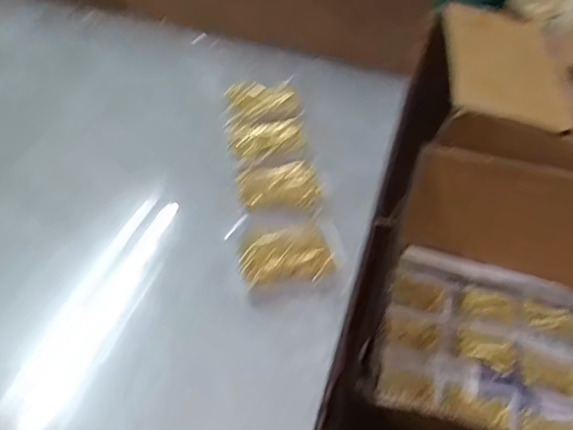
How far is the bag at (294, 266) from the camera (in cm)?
43.1
